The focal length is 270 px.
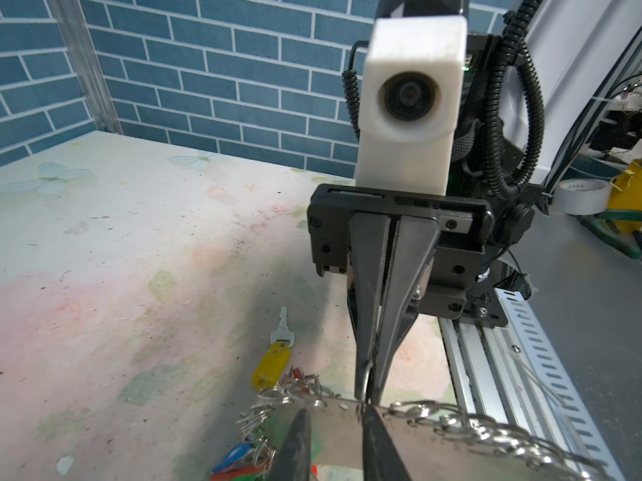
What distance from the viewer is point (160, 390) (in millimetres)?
233

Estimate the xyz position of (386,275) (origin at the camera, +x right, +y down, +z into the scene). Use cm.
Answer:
(3.1, 1.6, 12.5)

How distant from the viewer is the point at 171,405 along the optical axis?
22.5 centimetres

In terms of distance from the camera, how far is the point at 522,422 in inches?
9.37

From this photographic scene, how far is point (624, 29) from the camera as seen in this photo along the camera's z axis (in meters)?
0.206

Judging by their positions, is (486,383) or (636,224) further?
(636,224)

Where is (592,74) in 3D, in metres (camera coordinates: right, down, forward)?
(0.221, -0.126, 0.221)

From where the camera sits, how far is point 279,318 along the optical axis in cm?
30.4

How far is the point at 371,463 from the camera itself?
66mm

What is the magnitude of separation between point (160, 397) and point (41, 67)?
0.663m

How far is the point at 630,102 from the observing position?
2.753ft

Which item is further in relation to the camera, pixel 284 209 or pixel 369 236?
pixel 284 209

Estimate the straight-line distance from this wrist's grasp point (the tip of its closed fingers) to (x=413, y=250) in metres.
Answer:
0.076

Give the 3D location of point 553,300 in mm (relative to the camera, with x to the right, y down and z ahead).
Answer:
(340, 82, 373)

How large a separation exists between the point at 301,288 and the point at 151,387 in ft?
0.571

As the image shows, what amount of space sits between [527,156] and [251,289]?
0.985ft

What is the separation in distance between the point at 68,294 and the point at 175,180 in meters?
0.261

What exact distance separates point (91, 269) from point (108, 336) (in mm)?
107

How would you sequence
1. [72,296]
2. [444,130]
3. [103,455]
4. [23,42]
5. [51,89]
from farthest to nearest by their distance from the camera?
[51,89] > [23,42] > [72,296] > [103,455] > [444,130]

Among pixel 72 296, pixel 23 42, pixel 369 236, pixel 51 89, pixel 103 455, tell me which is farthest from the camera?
pixel 51 89

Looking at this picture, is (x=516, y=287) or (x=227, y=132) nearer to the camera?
(x=516, y=287)

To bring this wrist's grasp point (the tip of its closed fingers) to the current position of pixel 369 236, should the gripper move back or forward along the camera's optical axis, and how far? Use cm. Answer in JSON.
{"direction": "forward", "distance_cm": 4.4}

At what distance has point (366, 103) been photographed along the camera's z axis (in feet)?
0.328

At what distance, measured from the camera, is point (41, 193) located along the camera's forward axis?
44.1cm

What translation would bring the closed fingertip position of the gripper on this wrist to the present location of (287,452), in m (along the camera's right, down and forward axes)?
(-0.012, -0.005, -0.021)

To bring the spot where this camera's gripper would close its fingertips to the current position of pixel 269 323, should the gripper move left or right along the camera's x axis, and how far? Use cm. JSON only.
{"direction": "left", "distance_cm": 6.1}

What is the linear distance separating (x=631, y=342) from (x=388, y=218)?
0.435 meters
